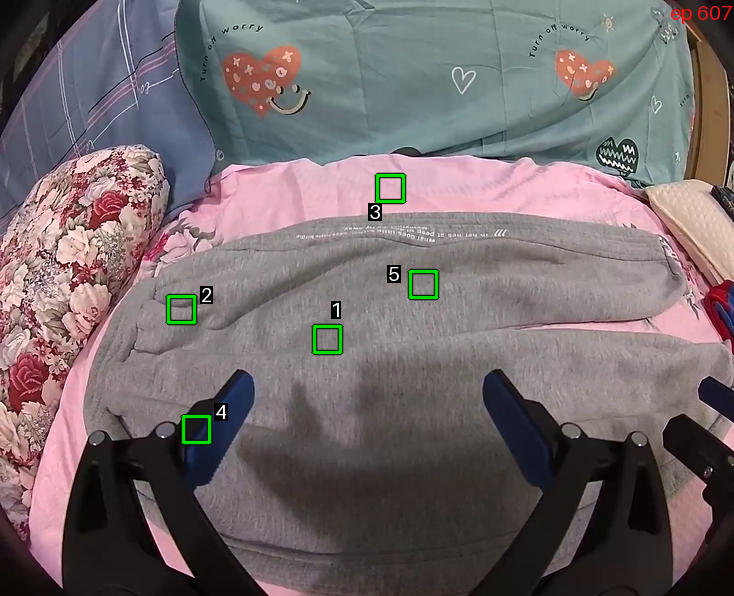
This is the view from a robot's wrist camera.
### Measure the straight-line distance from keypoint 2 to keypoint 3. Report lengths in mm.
298

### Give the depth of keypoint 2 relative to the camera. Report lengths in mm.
214

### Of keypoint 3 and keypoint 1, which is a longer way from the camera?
keypoint 3

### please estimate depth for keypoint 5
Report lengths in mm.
225

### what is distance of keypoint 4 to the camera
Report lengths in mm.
70

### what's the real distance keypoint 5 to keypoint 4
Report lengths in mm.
191

